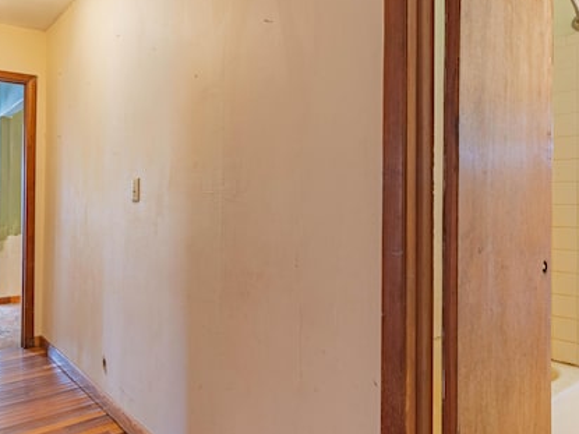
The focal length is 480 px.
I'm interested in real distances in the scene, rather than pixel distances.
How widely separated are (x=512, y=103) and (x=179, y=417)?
5.50 ft

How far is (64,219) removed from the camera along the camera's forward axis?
10.5ft

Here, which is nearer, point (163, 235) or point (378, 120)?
point (378, 120)

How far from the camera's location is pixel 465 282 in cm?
123

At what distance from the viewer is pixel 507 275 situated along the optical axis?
142 centimetres

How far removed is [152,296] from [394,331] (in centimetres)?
132

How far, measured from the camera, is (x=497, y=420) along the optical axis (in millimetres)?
1384

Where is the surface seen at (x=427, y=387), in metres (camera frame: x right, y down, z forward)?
(0.32, 0.40, 1.16)

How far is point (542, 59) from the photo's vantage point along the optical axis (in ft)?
5.29

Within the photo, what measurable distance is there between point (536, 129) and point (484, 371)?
787 millimetres

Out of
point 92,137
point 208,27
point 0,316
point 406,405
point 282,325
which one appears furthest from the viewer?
point 0,316

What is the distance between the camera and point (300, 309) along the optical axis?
1.39m

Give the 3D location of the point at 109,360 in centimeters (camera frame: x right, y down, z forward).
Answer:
(-98, 78, 256)

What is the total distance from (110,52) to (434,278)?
84.9 inches

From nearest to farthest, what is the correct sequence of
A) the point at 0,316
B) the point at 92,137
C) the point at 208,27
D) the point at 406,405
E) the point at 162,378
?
the point at 406,405
the point at 208,27
the point at 162,378
the point at 92,137
the point at 0,316

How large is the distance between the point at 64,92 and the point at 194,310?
2.19m

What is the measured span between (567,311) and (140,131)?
223 cm

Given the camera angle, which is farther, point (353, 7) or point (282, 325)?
point (282, 325)

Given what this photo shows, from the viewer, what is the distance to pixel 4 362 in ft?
10.8

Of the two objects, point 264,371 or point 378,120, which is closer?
point 378,120

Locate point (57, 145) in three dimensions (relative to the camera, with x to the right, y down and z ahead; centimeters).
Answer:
(-167, -51, 333)

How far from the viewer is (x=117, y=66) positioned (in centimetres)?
245

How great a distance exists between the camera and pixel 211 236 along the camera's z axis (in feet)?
5.81
